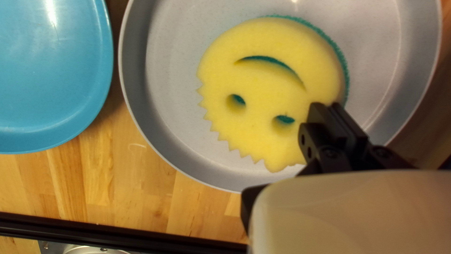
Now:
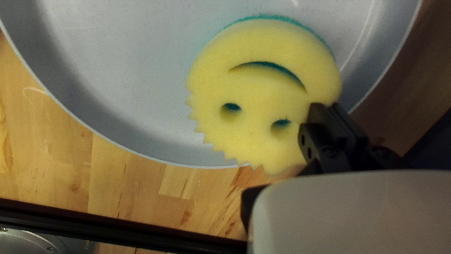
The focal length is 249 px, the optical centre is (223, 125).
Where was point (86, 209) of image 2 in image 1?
[165, 230]
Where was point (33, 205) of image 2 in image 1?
[124, 229]
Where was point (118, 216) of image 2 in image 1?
[190, 234]
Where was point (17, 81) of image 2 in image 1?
[125, 140]
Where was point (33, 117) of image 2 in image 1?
[133, 163]
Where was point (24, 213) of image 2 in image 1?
[116, 236]
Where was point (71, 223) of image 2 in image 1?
[155, 242]
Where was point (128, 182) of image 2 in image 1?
[200, 207]
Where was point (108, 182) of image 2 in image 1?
[184, 208]
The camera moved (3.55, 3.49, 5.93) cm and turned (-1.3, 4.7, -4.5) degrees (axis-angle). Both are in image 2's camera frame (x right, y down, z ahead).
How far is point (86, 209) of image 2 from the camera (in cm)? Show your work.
Same point in image 1: (165, 230)
Lens distortion: small
With the camera's turn undone = (165, 230) rotated by (1.3, -4.7, 4.5) degrees = (136, 220)
Shift in x = 136 - 86 = 50 px
Pixels from centre = 136 - 223 = -87 px
Depth = (focal length × move right - pixels from centre × move ahead) / shift = (249 × 3.55 - (-87) × 5.93) / 50 = (883.95 - (-515.91)) / 50 = 1399.86 / 50 = 28.0 cm
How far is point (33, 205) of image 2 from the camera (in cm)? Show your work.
Same point in image 1: (124, 229)
Lens distortion: small
With the camera's turn undone = (124, 229) rotated by (1.3, -4.7, 4.5) degrees = (93, 217)
Shift in x = 93 - 33 = 60 px
Pixels from centre = 93 - 223 = -130 px
Depth = (focal length × move right - pixels from centre × move ahead) / shift = (249 × 3.55 - (-130) × 5.93) / 60 = (883.95 - (-770.9)) / 60 = 1654.85 / 60 = 27.6 cm
